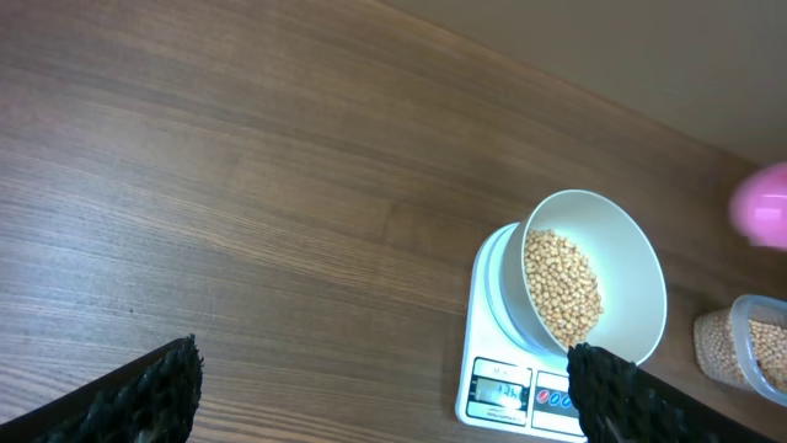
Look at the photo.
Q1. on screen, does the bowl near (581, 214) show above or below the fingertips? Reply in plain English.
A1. In the picture, the bowl near (581, 214) is above the fingertips.

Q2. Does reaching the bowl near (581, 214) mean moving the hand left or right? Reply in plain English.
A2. Measured against the claw, the bowl near (581, 214) lies right.

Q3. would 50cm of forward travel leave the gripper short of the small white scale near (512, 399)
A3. no

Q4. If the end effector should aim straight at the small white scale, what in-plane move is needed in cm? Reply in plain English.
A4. To face the small white scale head-on, the hand should translate 11.4cm to the right and 25.2cm down.

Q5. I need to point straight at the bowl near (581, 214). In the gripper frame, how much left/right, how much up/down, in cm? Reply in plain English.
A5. To line the gripper up with the bowl near (581, 214) in its own frame, it should move 19.3cm to the right and 10.2cm down.

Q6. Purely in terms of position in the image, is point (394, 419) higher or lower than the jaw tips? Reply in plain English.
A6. Point (394, 419) is lower in the image.

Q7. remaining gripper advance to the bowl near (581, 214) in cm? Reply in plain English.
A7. The forward offset of the bowl near (581, 214) from the gripper's fingertips along the approach axis is 30.4cm.

